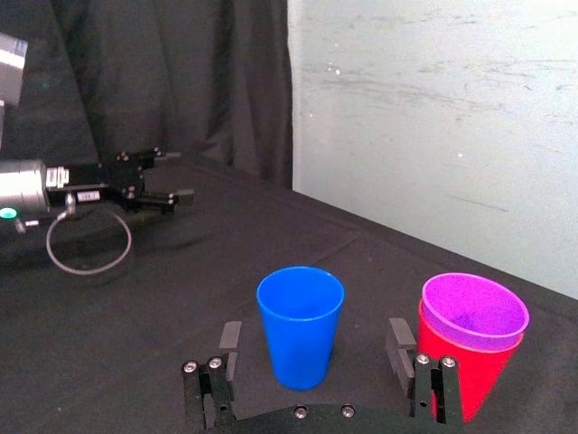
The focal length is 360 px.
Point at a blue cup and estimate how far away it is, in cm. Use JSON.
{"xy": [300, 298], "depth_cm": 30.0}
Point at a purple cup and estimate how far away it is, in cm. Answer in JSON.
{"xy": [468, 307], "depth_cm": 26.6}
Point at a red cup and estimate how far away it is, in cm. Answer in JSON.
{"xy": [480, 366], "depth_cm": 21.6}
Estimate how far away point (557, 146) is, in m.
0.580
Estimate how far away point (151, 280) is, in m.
0.410
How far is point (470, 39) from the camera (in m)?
0.620
